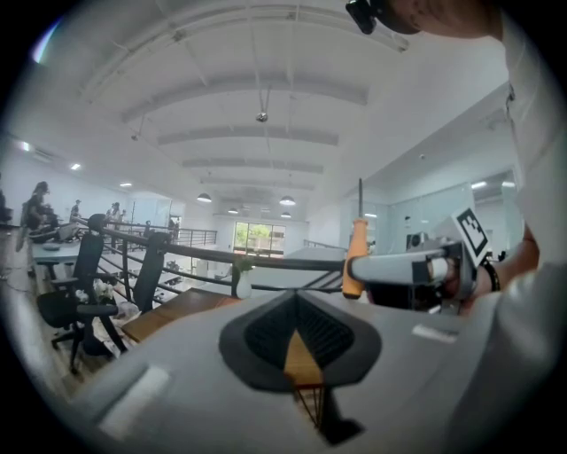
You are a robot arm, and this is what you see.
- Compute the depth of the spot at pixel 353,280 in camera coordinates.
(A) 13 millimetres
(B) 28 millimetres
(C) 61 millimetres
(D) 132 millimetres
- (D) 132 millimetres
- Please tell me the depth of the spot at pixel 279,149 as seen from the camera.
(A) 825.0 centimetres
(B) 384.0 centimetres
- (B) 384.0 centimetres
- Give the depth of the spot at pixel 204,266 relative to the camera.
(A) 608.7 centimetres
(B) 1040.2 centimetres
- (A) 608.7 centimetres
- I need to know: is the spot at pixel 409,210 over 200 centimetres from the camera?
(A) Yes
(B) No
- (A) Yes
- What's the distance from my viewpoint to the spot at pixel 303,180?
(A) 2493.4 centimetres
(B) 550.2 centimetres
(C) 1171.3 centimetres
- (B) 550.2 centimetres
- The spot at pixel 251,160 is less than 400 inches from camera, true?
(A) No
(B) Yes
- (B) Yes
